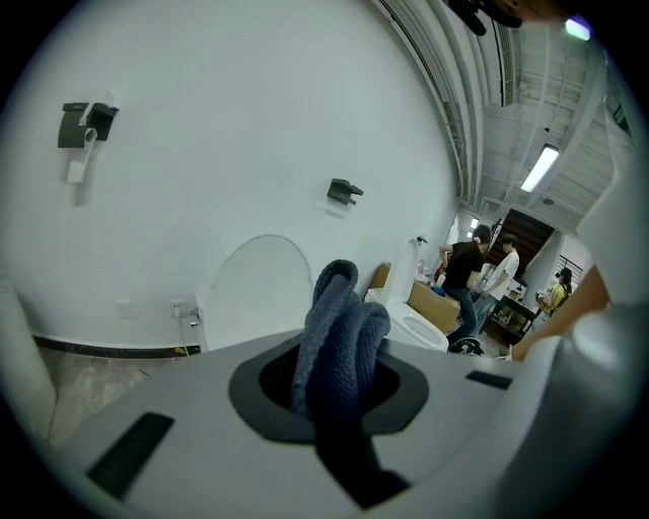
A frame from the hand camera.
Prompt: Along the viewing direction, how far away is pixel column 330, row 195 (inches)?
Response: ~30.1 inches

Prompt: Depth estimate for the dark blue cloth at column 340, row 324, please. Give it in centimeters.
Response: ~7.8 centimeters

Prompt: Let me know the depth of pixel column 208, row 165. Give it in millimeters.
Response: ~409 millimeters

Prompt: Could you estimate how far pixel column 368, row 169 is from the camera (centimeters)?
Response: ~87.4 centimeters

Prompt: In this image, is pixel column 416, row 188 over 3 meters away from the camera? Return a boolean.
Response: false

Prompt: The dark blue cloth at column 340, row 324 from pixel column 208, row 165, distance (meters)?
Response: ~0.630 meters

